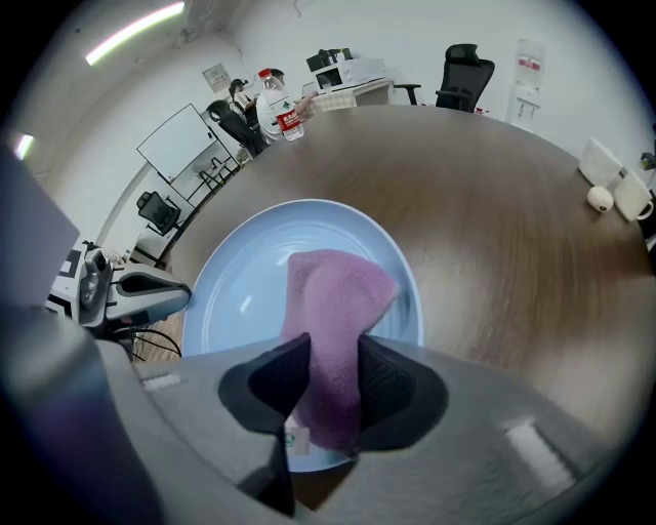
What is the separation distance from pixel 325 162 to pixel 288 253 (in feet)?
0.684

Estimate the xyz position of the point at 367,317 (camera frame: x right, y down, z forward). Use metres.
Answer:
(0.024, 0.037, 0.095)

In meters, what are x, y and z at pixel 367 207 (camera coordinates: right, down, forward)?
(0.046, -0.064, 0.183)

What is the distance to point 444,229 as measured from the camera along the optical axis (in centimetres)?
13.9

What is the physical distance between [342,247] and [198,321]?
20.5cm

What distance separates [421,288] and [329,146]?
0.349 m

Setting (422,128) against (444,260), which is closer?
(444,260)

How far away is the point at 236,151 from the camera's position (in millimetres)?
2626

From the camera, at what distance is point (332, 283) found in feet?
0.328

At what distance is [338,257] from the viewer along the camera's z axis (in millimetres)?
105

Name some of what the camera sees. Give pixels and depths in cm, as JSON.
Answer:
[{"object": "mauve cloth", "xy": [334, 297], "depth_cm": 9.8}]

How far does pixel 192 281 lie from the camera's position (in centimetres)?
24.1

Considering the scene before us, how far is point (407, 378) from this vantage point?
4.9 cm

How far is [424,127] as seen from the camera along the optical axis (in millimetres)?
248

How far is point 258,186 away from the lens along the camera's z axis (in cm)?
32.1

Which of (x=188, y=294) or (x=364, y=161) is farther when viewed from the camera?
(x=364, y=161)

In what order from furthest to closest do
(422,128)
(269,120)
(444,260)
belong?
(269,120) > (422,128) > (444,260)

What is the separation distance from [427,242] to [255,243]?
0.206 m
